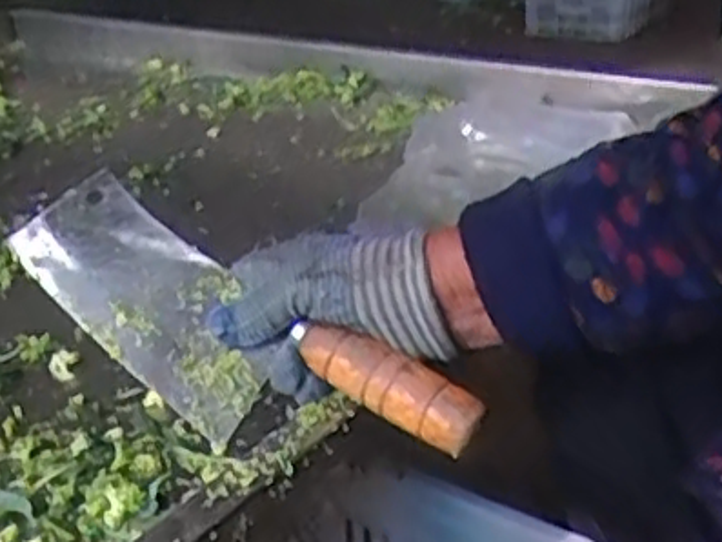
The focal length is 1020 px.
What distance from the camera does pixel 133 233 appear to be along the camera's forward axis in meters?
0.553

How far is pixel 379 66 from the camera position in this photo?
48.53 inches

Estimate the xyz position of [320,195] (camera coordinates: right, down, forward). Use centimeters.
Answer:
(-3.6, -6.7, 90.8)

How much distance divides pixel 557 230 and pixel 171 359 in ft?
0.652

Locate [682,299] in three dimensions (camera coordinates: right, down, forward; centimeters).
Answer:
(13.8, 1.2, 43.9)

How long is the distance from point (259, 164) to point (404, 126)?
181 millimetres

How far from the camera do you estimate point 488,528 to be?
689 millimetres

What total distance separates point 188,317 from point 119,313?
0.039 m

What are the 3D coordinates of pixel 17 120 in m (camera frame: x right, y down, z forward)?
(-0.415, -0.181, 1.226)

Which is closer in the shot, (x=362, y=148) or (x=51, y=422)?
(x=51, y=422)

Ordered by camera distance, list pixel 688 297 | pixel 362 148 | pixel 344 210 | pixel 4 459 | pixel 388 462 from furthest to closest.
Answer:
pixel 362 148 → pixel 344 210 → pixel 388 462 → pixel 4 459 → pixel 688 297

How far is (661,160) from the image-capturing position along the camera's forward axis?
0.441 metres

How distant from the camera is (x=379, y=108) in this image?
3.742 ft

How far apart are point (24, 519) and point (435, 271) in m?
0.238

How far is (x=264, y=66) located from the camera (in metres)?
1.325

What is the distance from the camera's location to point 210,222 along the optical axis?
0.855 metres

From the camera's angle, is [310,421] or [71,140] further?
[71,140]

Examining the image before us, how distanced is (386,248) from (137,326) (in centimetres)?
13.7

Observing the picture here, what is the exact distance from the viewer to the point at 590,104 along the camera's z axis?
101.7 cm

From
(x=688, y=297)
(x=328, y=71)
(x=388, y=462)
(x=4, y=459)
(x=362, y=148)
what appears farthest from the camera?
(x=328, y=71)

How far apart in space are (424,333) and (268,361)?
0.078 meters

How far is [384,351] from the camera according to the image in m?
0.477
